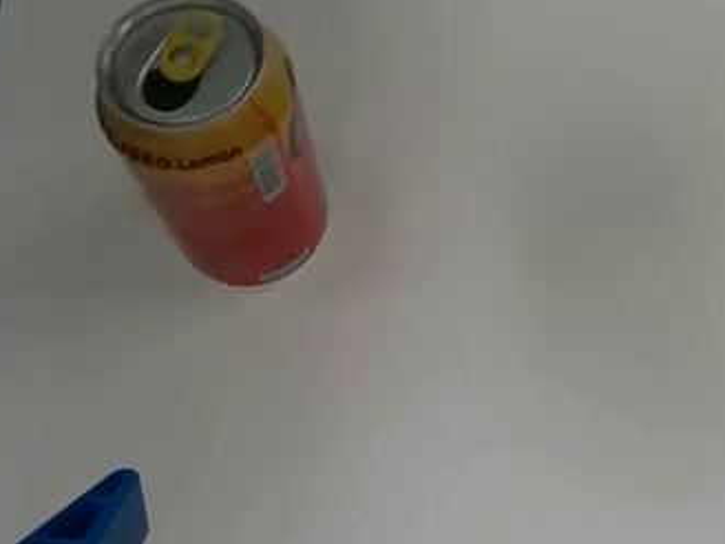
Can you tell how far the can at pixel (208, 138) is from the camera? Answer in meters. I'd say 0.273 m.
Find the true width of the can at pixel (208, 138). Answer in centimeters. My estimate is 6.2 cm.
